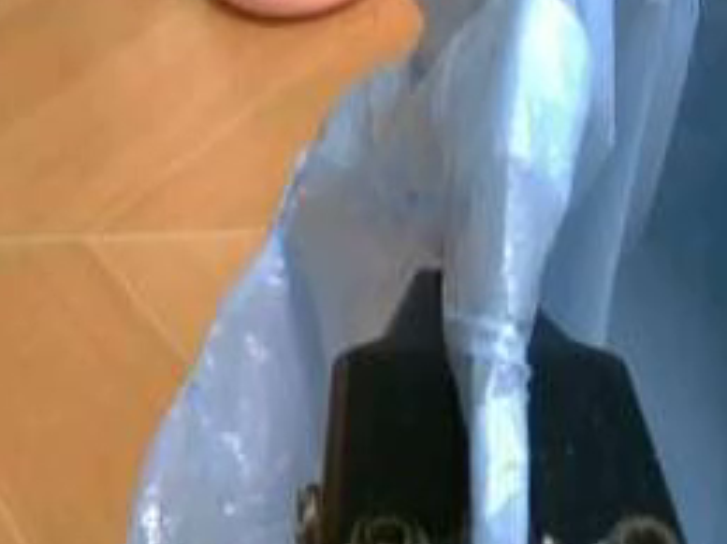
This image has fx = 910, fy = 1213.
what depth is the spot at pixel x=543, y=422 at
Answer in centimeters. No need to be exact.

10 cm

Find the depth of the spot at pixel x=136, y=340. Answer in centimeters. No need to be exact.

64 cm

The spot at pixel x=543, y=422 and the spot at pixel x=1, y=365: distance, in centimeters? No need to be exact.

60 cm

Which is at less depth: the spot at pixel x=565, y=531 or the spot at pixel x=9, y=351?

The spot at pixel x=565, y=531

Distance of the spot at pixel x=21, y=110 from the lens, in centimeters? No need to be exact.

80 cm

